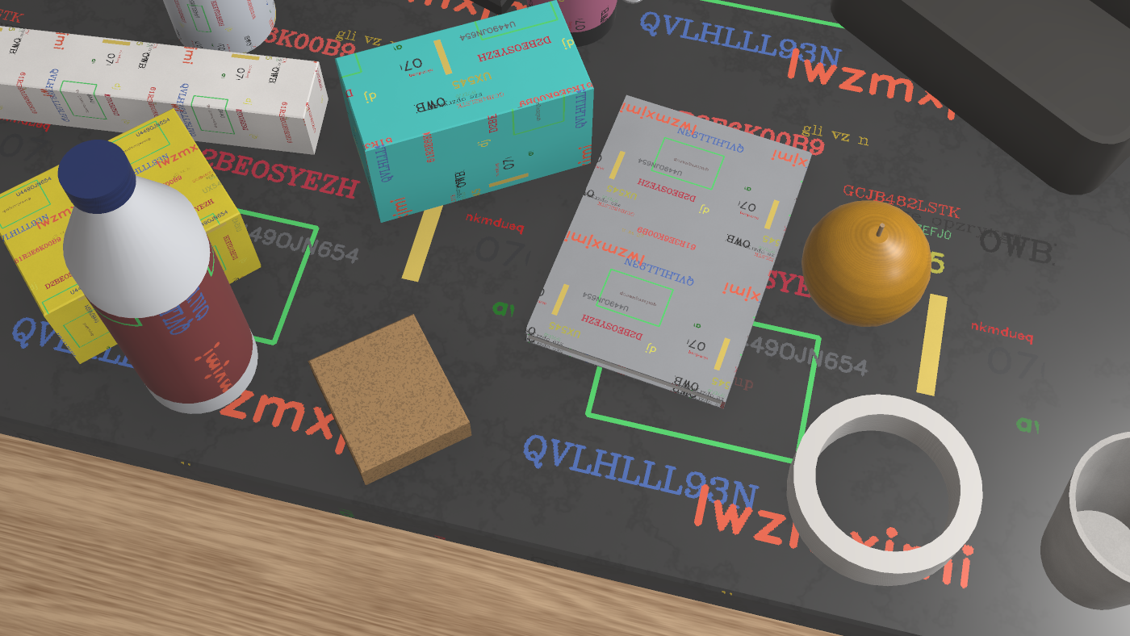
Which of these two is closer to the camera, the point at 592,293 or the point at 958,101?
the point at 592,293

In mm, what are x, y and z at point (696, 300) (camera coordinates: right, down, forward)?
(75, -10, 781)

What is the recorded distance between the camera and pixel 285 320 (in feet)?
2.578

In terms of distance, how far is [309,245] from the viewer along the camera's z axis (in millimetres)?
807

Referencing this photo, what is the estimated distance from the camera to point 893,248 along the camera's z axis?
73.6cm

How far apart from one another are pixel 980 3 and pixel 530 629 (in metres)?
1.015

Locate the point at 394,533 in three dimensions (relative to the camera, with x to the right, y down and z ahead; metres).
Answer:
(-0.213, 0.268, 1.712)

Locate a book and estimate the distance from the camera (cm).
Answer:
(670, 251), 79.5 cm

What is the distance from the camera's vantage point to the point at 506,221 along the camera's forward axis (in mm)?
816

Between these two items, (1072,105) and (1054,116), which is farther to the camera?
(1072,105)

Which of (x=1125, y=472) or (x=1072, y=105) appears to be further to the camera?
(x=1072, y=105)

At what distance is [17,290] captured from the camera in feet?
2.602

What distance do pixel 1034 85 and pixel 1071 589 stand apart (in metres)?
0.326

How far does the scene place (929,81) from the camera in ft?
2.791

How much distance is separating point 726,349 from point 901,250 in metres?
0.110

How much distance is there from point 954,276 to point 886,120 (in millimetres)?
112

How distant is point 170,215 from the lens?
0.632m

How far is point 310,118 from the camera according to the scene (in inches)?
32.04
